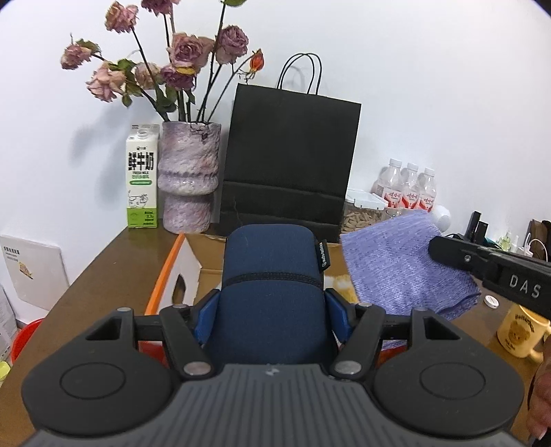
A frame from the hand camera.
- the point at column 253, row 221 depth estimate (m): 0.537
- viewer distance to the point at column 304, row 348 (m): 0.110
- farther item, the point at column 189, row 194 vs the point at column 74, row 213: point at column 74, row 213
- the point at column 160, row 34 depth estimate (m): 0.450
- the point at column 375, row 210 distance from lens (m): 0.552
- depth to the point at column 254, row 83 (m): 0.524
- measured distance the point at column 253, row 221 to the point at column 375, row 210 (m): 0.275
